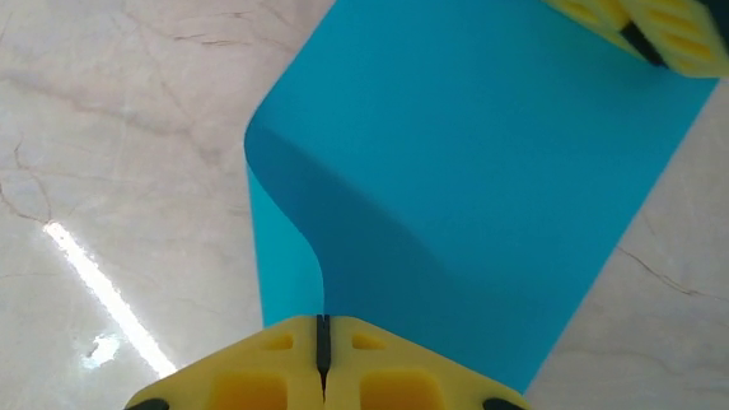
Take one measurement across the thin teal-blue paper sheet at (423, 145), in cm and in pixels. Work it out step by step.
True span ≈ 9.4 cm
Endpoints: (298, 56), (598, 271)
Span in pixels = √((598 - 298)² + (271 - 56)²) = 369 px
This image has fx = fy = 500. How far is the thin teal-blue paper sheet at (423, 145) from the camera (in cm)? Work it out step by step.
Depth = focal length · true span / span in pixels = 500 · 9.4 / 369 = 12.7 cm
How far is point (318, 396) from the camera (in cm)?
6.4
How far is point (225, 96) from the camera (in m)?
0.140
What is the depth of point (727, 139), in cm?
12.3
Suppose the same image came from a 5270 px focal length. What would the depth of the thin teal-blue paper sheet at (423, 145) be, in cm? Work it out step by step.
Depth = focal length · true span / span in pixels = 5270 · 9.4 / 369 = 134.2 cm
